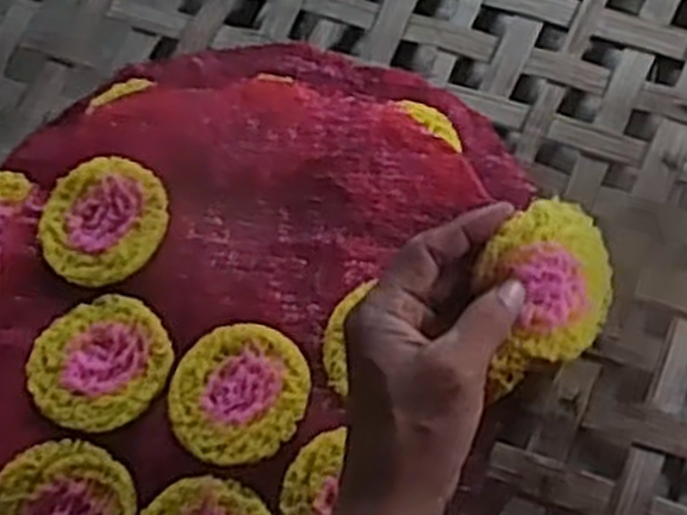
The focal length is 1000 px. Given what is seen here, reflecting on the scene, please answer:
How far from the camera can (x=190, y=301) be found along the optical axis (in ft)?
1.988

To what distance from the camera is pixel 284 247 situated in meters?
0.611

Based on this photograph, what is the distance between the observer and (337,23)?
65.9 centimetres

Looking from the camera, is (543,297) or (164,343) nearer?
(543,297)

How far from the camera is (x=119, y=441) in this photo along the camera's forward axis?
1.938 feet

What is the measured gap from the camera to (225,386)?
0.585 meters

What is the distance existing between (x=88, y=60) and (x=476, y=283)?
1.113ft

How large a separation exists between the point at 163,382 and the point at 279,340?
0.071 metres

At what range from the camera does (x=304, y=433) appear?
1.866ft

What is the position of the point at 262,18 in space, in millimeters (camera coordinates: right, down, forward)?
(-54, -160, 671)

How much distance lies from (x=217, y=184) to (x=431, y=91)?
14.5cm

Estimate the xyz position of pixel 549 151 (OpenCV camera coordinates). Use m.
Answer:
(0.127, -0.065, 0.606)

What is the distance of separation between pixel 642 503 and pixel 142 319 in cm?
30.5

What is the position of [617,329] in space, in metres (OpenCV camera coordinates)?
(0.159, 0.042, 0.569)

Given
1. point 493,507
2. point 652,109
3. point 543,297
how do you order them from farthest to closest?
point 652,109 → point 493,507 → point 543,297

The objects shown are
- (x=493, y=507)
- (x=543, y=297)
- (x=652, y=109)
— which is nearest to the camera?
(x=543, y=297)

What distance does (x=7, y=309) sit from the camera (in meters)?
0.625

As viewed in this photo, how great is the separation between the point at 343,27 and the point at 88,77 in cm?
17.0

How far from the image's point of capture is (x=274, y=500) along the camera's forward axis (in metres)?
0.563

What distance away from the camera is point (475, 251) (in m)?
0.467

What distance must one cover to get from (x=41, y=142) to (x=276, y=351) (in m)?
0.216

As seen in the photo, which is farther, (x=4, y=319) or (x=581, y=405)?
(x=4, y=319)

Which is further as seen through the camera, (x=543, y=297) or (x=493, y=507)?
(x=493, y=507)
